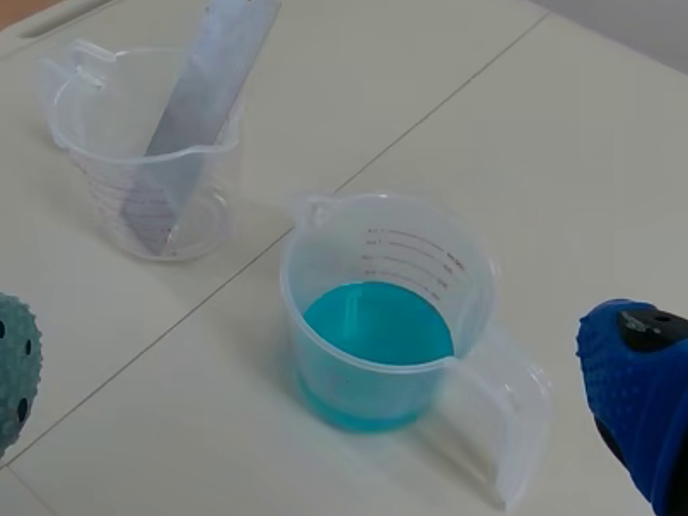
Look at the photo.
- What's the 3D distance pixel (x=17, y=322) to the plate at pixel (x=200, y=86) (inches)? Answer in JSON.
- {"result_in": 10.8}
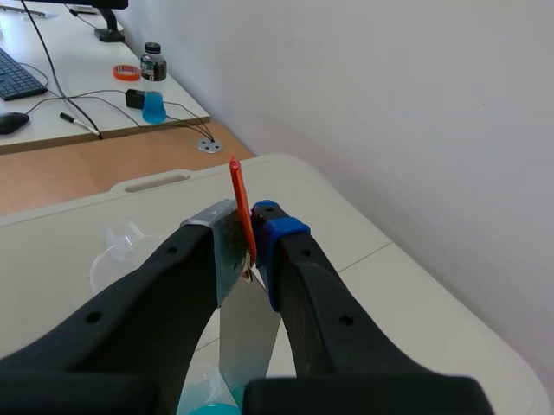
- What's the 3D distance the orange handle at pixel (x=241, y=213) to pixel (x=148, y=312) (inches)? Answer in JSON.
- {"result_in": 2.1}
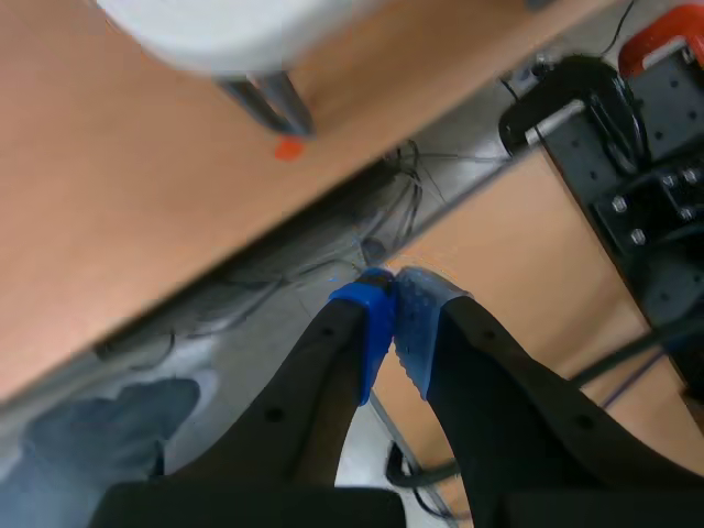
- What's the 3D distance the black clamp at pixel (x=561, y=99) to the table at pixel (x=143, y=165) (inches)? Answer in JSON.
- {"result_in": 15.2}
